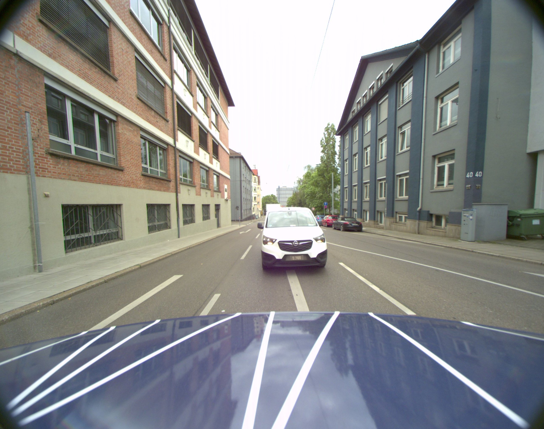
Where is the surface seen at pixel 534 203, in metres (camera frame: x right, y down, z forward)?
(13.23, -0.65, 9.68)

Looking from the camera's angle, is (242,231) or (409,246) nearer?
(409,246)

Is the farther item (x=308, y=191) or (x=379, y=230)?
(x=308, y=191)

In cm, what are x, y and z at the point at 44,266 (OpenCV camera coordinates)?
(-645, 140, 539)

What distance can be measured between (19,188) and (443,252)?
14.7 meters

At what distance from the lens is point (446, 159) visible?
13.3 metres

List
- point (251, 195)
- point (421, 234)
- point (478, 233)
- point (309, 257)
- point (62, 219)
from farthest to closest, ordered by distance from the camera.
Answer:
point (251, 195), point (421, 234), point (478, 233), point (62, 219), point (309, 257)

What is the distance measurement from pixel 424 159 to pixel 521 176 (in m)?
4.46

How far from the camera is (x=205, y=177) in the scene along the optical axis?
1889 cm

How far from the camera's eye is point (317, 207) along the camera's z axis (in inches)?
1890

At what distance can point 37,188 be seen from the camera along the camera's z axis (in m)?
5.27

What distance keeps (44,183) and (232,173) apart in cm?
3543

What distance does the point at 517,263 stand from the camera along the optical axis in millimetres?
6429

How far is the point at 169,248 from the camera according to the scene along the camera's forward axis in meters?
9.68

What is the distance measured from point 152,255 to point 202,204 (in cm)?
985

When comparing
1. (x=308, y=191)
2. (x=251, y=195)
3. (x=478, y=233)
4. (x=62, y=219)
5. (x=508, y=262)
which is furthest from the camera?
(x=251, y=195)

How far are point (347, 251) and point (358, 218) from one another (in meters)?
16.6

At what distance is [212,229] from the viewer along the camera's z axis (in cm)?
2016

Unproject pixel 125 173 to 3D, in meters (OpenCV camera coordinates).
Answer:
(-6.54, -1.90, 8.48)

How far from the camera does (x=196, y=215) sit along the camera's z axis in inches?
635

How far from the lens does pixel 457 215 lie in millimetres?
10756

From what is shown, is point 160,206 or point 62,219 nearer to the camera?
point 62,219

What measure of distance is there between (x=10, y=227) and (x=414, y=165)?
64.2 ft
